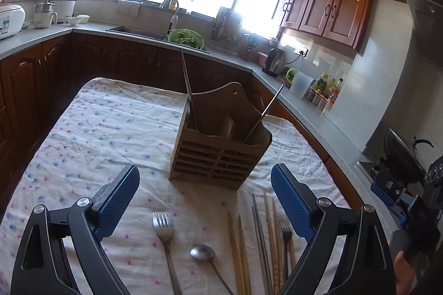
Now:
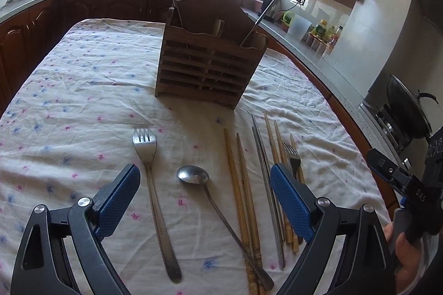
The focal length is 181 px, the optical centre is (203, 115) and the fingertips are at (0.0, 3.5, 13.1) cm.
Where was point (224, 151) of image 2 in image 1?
[227, 230]
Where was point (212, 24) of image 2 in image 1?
[222, 118]
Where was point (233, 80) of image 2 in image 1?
[238, 170]
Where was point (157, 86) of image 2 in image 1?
[171, 173]
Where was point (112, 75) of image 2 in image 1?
[128, 154]
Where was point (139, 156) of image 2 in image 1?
[159, 238]
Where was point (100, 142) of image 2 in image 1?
[125, 223]
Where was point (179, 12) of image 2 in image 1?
[194, 112]
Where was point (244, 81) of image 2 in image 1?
[247, 170]
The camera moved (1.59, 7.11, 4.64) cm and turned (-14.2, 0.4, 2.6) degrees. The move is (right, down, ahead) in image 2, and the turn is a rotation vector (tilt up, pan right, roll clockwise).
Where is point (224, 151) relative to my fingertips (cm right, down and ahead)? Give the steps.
Same point in image 1: (227, 230)
Lens distortion: too large to triangulate
Depth ≈ 23.9 cm
Right of the camera = (x - centre x) * depth / focal length = (224 - 203) * 23.9 / 181 = 2.8 cm
Down from the camera = (y - centre y) * depth / focal length = (151 - 115) * 23.9 / 181 = 4.8 cm
From the fingertips = (right, down, depth) - fingertips = (2.8, 4.8, 23.9) - (0.0, 3.5, 13.1) = (2.8, 1.3, 10.8) cm
If I closed now, would that point be between the fingertips? no
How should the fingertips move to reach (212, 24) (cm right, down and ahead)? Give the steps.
Same point in image 1: (222, 118)
Lens distortion: too large to triangulate
Depth ≈ 26.0 cm
Right of the camera ≈ 1.4 cm
Down from the camera ≈ -14.5 cm
From the fingertips = (right, down, depth) - fingertips = (1.4, -14.5, 26.0) - (0.0, 3.5, 13.1) = (1.4, -18.0, 12.9) cm
If I closed now, would that point be between the fingertips? no
